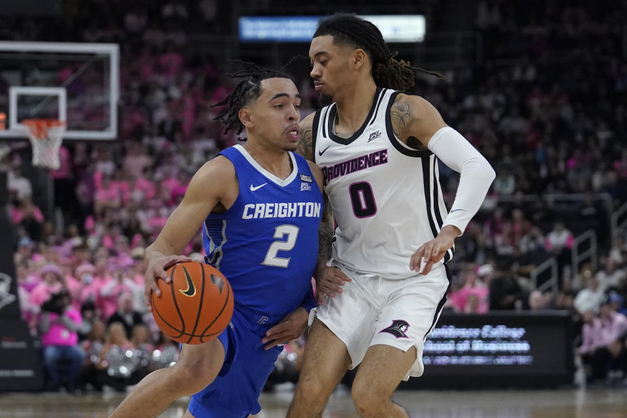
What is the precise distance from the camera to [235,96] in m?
5.25

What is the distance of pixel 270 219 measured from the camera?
4867 millimetres

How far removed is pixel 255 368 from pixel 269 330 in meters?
0.23

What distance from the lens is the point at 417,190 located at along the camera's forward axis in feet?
16.4

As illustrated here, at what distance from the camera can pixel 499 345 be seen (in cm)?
1220

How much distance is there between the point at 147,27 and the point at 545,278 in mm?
10549

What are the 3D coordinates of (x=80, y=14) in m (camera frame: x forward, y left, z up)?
(20.12, 4.98, 4.17)

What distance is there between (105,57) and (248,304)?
8431 mm

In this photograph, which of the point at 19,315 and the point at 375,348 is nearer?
the point at 375,348

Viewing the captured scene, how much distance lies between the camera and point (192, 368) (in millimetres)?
4645

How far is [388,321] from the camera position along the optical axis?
4.82 metres

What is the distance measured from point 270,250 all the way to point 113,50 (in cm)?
836

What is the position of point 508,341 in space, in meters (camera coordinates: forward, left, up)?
(12.23, -2.54, -1.73)

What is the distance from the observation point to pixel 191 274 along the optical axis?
439 cm

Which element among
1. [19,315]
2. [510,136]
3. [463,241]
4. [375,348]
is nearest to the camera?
[375,348]

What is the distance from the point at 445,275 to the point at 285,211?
38.6 inches

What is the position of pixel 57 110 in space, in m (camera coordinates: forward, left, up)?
(12.52, 3.41, 1.31)

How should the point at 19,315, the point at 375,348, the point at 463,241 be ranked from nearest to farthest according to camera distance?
1. the point at 375,348
2. the point at 19,315
3. the point at 463,241

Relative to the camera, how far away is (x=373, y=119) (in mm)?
5043

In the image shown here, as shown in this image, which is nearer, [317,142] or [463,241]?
[317,142]

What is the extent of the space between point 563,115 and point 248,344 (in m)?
16.4

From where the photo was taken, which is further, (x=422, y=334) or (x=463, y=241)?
(x=463, y=241)

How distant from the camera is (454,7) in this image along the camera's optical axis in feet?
74.7
